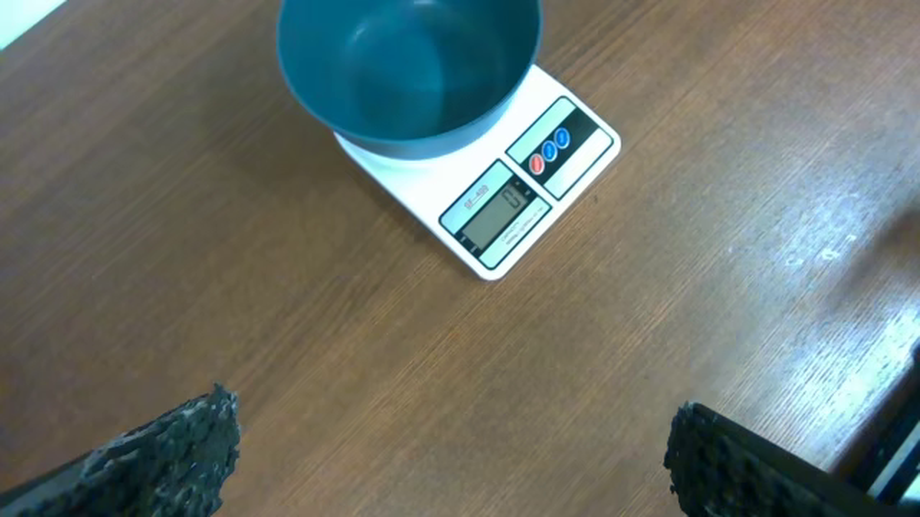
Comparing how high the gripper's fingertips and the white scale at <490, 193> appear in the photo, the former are lower.
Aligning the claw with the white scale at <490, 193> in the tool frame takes 0.02 m right and 0.04 m down.
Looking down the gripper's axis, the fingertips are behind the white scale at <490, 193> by 0.26 m.
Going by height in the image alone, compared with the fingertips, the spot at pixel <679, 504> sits lower.
